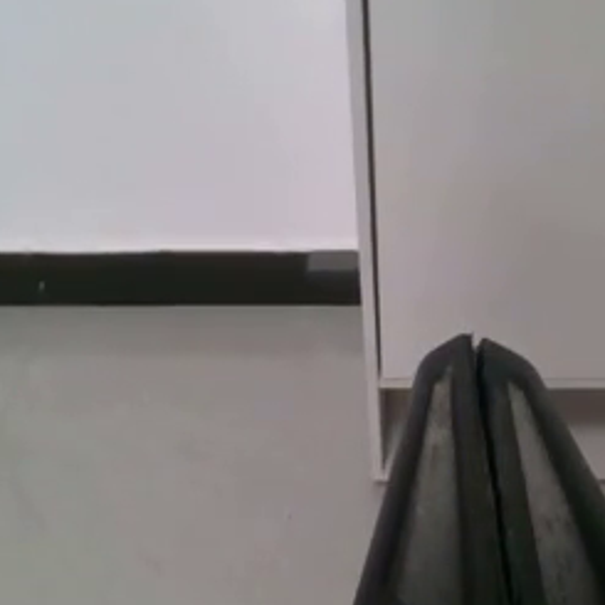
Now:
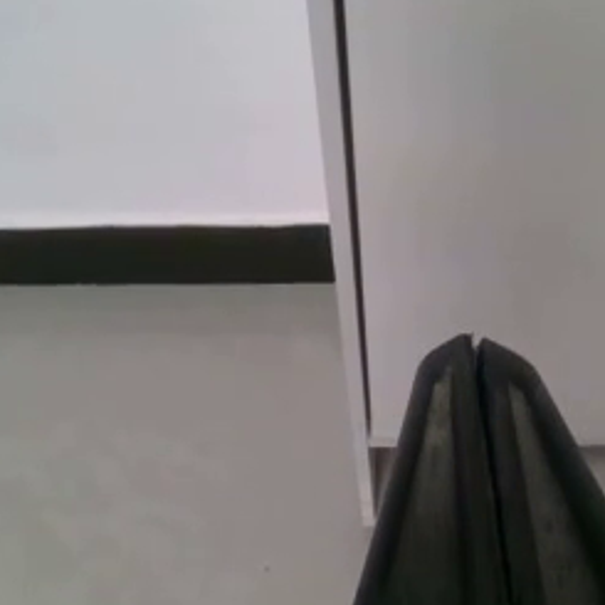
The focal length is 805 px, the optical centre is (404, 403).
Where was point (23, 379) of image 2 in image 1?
[90, 374]
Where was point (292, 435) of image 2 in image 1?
[316, 416]
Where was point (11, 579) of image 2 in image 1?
[78, 521]
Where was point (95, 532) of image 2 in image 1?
[149, 486]
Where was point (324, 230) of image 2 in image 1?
[344, 256]
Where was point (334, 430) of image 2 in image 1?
[351, 412]
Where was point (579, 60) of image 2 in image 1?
[527, 47]
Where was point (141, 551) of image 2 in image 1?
[189, 501]
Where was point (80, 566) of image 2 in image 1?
[136, 512]
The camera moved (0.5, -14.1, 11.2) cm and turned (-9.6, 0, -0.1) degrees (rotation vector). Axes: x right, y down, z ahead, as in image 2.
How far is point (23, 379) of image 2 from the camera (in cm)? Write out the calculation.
Same point in image 1: (90, 374)
Lens distortion: small
With the camera's turn undone = (90, 374) rotated by (9.6, 0, 0.1) degrees = (84, 236)
Shift in y = 236 - 379 = -143 px
Pixels from centre = 236 - 403 = -167 px
Depth = (focal length * move down - pixels from centre * move ahead) / shift = (805 * (-14.1) - (-167) * 11.2) / (-143) = (-11350.5 - (-1870.4)) / (-143) = -9480.1 / (-143) = 66.3 cm
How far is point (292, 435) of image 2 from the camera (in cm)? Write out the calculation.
Same point in image 1: (316, 416)
Lens distortion: small
With the camera's turn undone = (316, 416) rotated by (9.6, 0, 0.1) degrees = (315, 280)
Shift in y = 280 - 435 = -155 px
Pixels from centre = 280 - 403 = -123 px
Depth = (focal length * move down - pixels from centre * move ahead) / shift = (805 * (-14.1) - (-123) * 11.2) / (-155) = (-11350.5 - (-1377.6)) / (-155) = -9972.9 / (-155) = 64.3 cm
